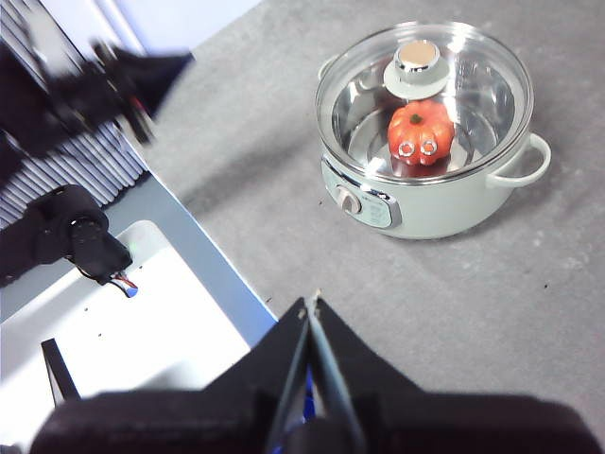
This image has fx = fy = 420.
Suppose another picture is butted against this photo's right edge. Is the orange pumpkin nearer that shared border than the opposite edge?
Yes.
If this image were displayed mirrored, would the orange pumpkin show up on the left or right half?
Left.
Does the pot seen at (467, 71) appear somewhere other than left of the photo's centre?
Yes.
